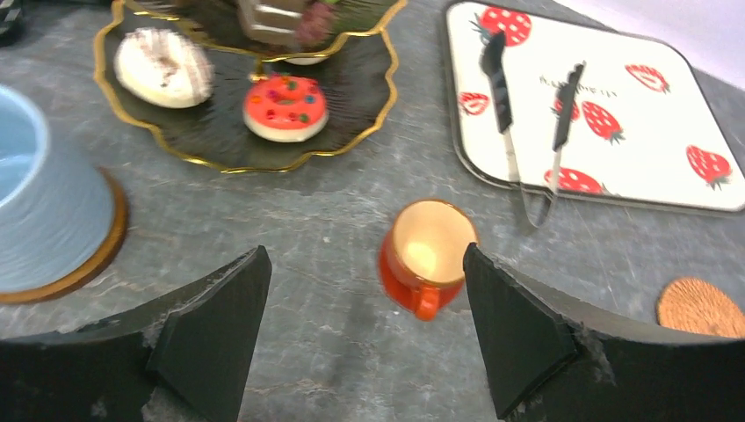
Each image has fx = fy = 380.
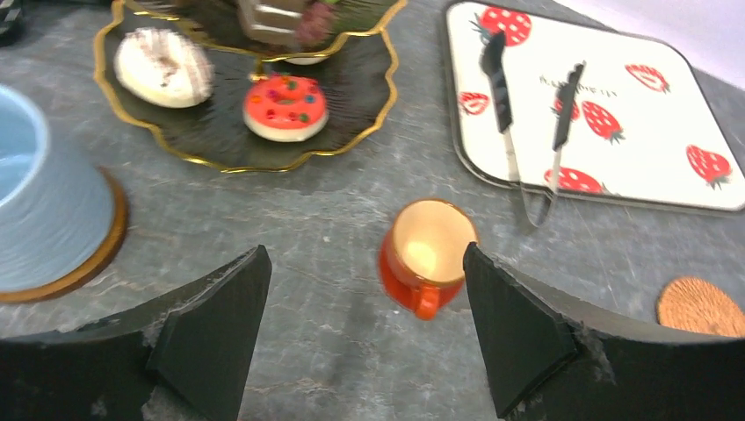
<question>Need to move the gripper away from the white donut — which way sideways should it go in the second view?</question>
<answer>Right</answer>
